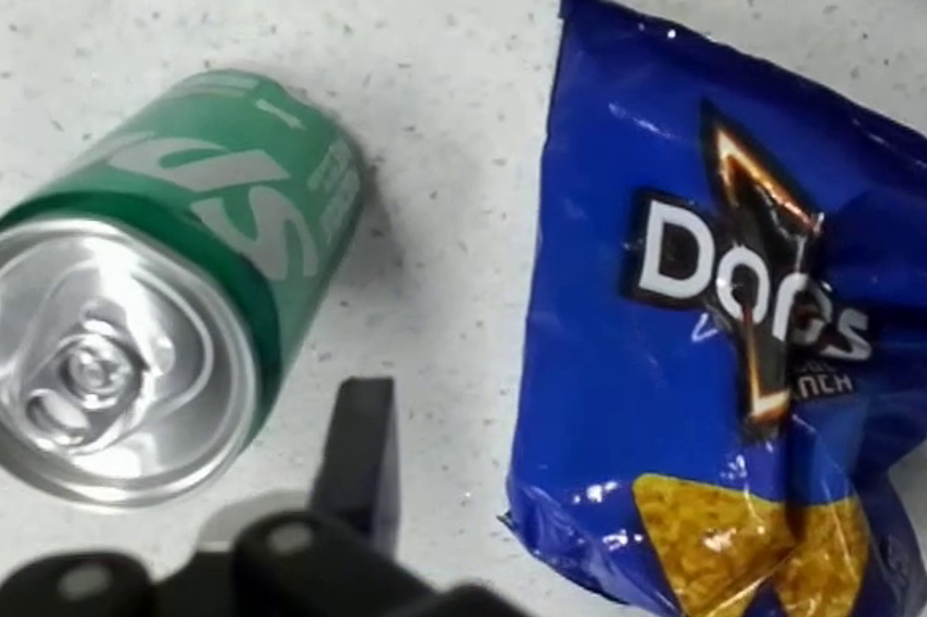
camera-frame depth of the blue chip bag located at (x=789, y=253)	8.9 inches
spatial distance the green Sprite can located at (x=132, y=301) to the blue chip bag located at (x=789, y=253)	4.9 inches
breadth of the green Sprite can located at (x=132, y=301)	2.0 inches
